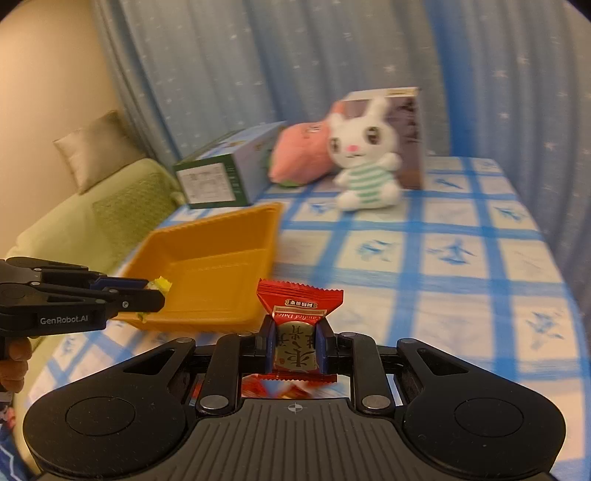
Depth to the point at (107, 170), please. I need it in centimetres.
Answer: approx. 117.8 cm
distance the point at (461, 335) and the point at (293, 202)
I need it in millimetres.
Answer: approx. 407 mm
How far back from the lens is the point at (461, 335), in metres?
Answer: approx. 0.245 m
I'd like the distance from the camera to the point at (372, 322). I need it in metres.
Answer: approx. 0.294 m
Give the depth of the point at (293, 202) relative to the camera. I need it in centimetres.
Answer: approx. 55.8 cm
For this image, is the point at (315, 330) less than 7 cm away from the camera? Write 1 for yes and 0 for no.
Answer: 0
